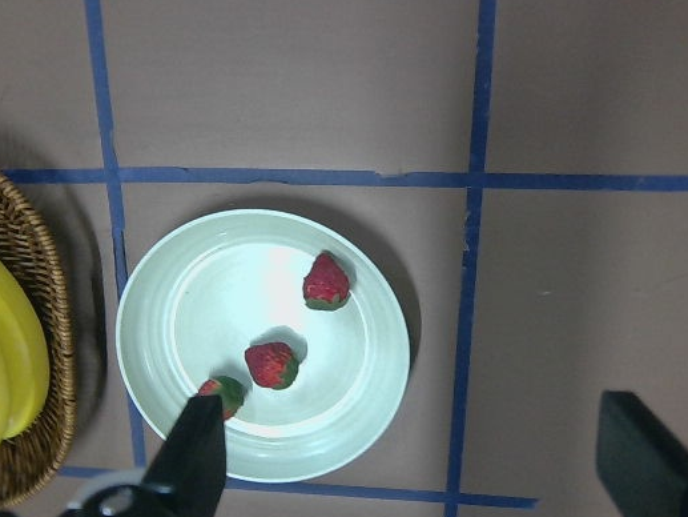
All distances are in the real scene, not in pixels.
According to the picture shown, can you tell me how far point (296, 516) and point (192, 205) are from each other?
24.8cm

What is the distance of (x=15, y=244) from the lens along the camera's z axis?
428mm

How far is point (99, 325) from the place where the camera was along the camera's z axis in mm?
449

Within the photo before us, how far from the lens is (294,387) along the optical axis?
0.435 metres

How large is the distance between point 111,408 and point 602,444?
0.407m

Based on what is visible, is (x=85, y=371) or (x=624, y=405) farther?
(x=85, y=371)

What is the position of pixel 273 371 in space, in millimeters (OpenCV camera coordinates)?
(-46, 73, 406)

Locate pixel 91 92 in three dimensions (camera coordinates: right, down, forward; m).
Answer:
(-0.160, -0.105, 0.400)

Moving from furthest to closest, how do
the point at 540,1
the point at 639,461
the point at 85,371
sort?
the point at 85,371
the point at 540,1
the point at 639,461

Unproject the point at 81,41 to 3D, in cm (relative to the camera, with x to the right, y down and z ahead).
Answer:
(-16.3, -13.5, 39.2)

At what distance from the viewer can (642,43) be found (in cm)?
35.0

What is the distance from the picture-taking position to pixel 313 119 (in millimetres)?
387

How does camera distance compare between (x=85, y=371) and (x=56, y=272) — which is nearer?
(x=56, y=272)

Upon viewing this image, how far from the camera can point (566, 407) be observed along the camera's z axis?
42.2cm

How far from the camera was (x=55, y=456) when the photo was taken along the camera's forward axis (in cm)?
44.0

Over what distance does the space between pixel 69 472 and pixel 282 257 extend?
254mm

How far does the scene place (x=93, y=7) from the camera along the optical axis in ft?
1.263

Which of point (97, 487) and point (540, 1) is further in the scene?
point (97, 487)

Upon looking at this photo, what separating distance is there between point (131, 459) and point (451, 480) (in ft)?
0.794

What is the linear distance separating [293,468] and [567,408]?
0.637 feet

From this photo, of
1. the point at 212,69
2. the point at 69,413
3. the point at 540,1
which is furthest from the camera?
the point at 69,413

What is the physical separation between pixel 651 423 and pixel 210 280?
1.083 feet

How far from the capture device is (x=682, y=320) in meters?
0.394
